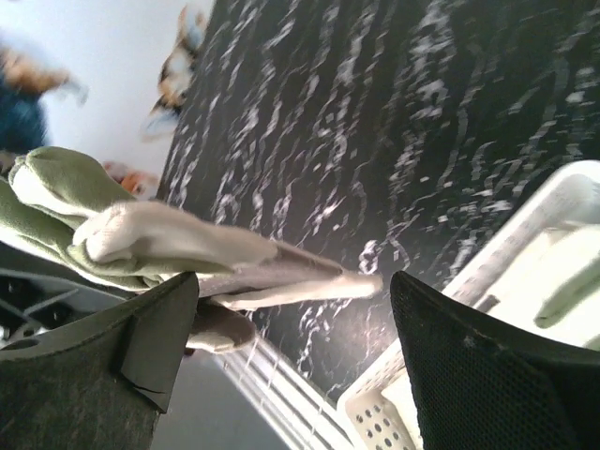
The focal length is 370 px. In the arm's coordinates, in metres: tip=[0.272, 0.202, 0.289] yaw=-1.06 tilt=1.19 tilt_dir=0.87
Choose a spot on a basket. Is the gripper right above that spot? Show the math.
Basket: pixel (378, 426)
Where the gripper would land: (366, 282)
Error right in the picture: about -0.091 m, ignoring height (the point only appears right of the landing spot because of the viewpoint)
Error up in the picture: about -0.127 m
Picture right, in the arm's axes = (cos(yaw), sin(yaw)) = (cos(-1.06), sin(-1.06)) = (0.489, -0.872)
Picture up, in the arm's axes = (-sin(yaw), cos(yaw)) = (0.872, 0.489)
Move = error right * picture right + error up * picture up = -0.091 * (0.489, -0.872) + (-0.127) * (0.872, 0.489) = (-0.155, 0.017) m
Goal = tip + move = (0.272, 0.202) + (-0.155, 0.017) = (0.117, 0.219) m
Distance to move = sqrt((-0.155)^2 + 0.017^2) = 0.156 m
Lined up (within 0.02 m)? 0.156 >= 0.02, so no
